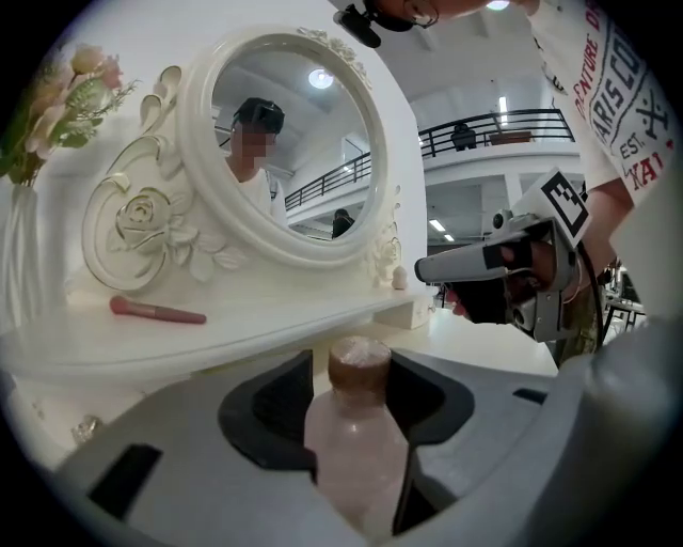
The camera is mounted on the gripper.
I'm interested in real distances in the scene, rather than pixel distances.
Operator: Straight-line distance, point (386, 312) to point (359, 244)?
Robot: roughly 0.187 meters
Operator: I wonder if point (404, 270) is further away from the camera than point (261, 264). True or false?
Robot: true
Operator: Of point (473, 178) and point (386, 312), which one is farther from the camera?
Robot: point (473, 178)
